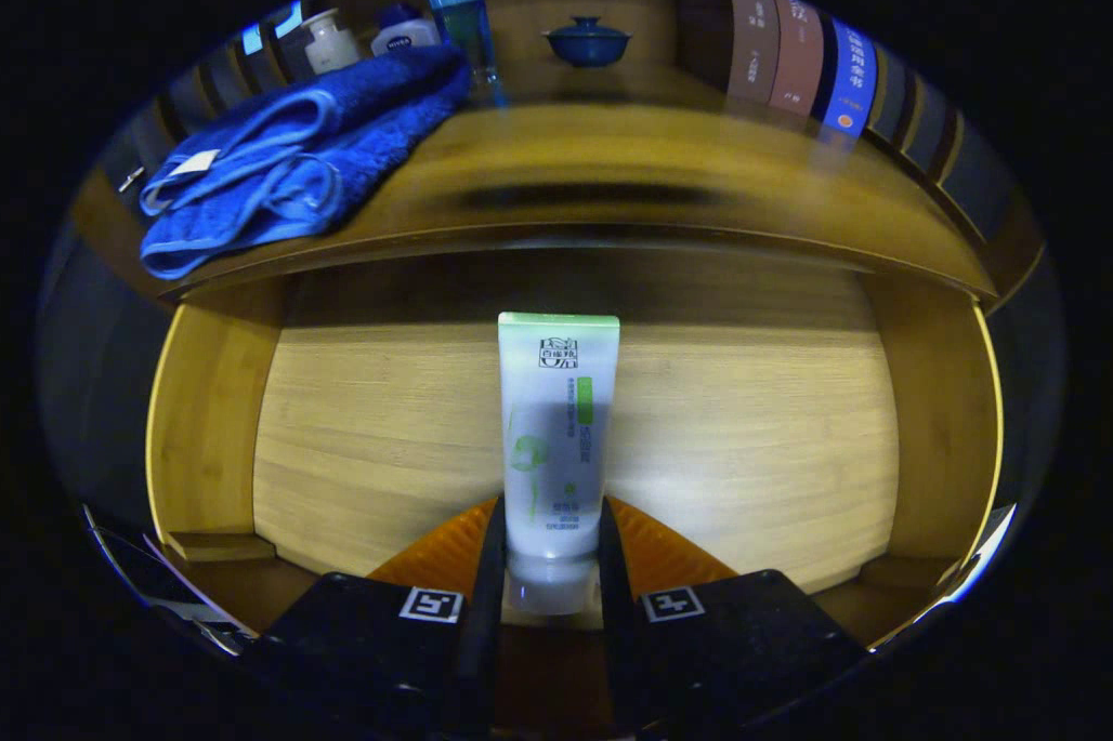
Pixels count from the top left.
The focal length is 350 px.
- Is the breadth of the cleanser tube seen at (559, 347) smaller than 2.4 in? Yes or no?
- yes
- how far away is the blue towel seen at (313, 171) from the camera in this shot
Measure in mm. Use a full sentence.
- Along the camera's viewing axis, the blue towel seen at (313, 171) is 78 mm out.
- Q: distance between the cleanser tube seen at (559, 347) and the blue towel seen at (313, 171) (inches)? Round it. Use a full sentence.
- A straight line from the cleanser tube seen at (559, 347) to the blue towel seen at (313, 171) would be 4 in long.
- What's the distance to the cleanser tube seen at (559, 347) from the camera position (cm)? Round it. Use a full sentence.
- Seen from the camera, the cleanser tube seen at (559, 347) lies at a depth of 11 cm.
